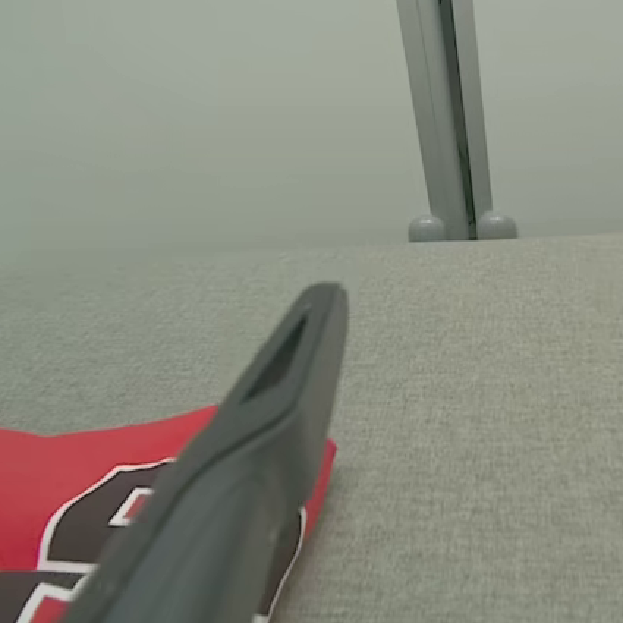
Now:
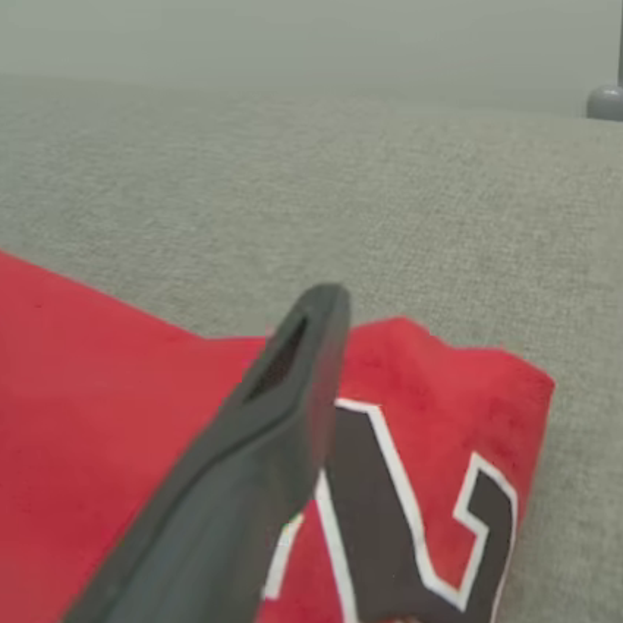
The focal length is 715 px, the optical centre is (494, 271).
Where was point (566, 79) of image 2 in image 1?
[380, 216]
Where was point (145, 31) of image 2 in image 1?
out of view
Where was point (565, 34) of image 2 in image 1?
[377, 178]
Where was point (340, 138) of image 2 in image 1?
[161, 290]
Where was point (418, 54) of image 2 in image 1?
[251, 213]
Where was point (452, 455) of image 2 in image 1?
hidden
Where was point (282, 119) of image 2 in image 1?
[110, 282]
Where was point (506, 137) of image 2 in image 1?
[304, 268]
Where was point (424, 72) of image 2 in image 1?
[259, 227]
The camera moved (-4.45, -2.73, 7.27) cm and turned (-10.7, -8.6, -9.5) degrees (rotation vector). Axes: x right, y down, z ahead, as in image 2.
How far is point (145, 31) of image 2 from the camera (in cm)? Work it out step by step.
Match in image 1: out of view, so can't triangulate
Depth by eye ≈ 75.0 cm
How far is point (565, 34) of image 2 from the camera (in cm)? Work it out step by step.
Match in image 1: (377, 178)
Lens distortion: small
With the camera's turn undone = (377, 178) rotated by (10.7, 8.6, 9.5) degrees = (511, 30)
Disparity in x = 511 - 565 = -54 px
Pixels from centre = 511 - 494 = 17 px
Depth = (focal length × move right - pixels from centre × move ahead) / disparity = (715 × (-4.45) - 17 × 7.27) / (-54) = (-3181.75 - 123.59) / (-54) = -3305.34 / (-54) = 61.2 cm
